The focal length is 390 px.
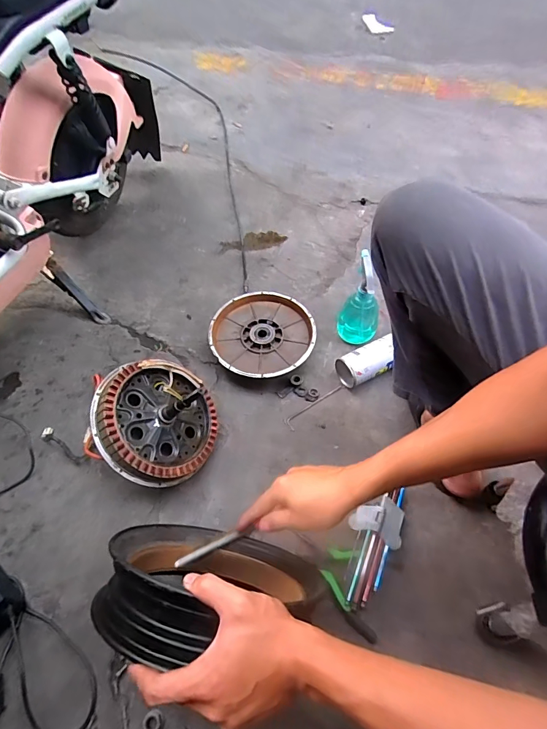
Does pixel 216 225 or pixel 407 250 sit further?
pixel 216 225

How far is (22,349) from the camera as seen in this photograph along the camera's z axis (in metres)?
0.84

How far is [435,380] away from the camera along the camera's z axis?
1.748 feet

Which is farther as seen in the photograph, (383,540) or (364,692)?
(383,540)

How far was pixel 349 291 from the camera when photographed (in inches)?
36.91

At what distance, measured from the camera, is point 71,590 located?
1.954 ft

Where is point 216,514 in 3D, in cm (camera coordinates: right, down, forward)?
(-9.6, 25.1, 64.8)

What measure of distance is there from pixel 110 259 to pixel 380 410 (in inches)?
29.51

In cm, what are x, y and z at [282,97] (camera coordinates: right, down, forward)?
(3.1, -93.6, 135.9)

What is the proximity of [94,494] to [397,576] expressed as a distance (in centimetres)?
52.1

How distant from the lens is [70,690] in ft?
1.74

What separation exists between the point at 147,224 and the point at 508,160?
40.29 inches

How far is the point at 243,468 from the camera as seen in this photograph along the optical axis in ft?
2.29

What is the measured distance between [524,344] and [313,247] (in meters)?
0.69

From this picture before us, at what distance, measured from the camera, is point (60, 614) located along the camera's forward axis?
578mm

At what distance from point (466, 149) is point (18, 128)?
3.751 ft

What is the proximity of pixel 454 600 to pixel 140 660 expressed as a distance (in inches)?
17.92

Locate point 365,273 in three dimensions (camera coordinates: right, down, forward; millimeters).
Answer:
(174, -173, 738)

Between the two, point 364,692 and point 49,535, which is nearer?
point 364,692

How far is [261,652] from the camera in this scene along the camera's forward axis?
32.9 cm

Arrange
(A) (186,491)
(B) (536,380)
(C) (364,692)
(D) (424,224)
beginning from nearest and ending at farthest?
(C) (364,692)
(B) (536,380)
(D) (424,224)
(A) (186,491)

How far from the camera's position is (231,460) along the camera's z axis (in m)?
0.71

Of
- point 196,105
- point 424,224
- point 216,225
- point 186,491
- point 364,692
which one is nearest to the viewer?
point 364,692
